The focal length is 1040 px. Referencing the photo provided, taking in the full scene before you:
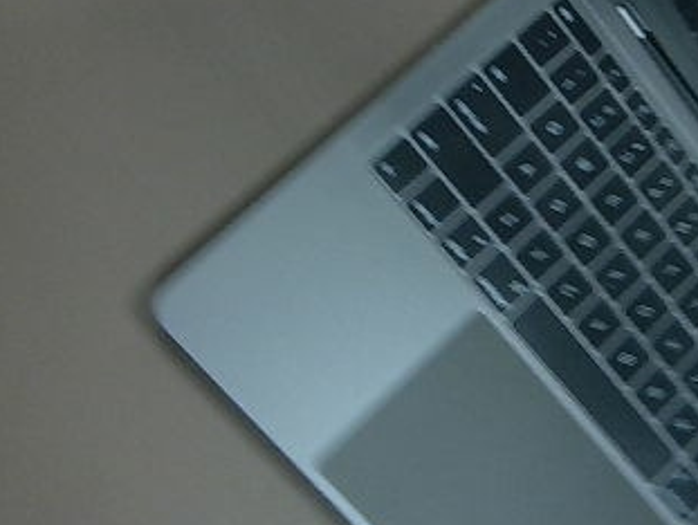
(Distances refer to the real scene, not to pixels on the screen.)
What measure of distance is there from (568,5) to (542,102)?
4.0 cm

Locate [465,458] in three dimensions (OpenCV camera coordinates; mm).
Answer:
(46, 77, 417)

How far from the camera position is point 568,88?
0.401 m

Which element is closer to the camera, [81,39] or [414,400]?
[81,39]

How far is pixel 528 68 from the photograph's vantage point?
398mm

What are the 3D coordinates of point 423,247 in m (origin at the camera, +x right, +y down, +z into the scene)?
(0.028, -0.006, 0.402)

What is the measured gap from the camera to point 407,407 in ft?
1.346

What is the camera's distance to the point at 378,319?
40.3 cm

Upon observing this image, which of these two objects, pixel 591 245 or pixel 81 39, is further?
pixel 591 245

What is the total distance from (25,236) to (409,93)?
145 millimetres

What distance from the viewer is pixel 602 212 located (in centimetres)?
41.1

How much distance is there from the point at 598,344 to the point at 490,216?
0.230 feet

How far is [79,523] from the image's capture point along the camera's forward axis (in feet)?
1.313

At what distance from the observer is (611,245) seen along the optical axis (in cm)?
41.4

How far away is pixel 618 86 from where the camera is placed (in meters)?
0.404

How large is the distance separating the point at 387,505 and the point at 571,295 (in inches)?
4.26

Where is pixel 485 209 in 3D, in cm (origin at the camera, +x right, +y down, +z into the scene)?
(5.3, -2.0, 40.3)

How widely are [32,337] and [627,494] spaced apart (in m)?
0.238

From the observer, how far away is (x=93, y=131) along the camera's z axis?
0.381 metres
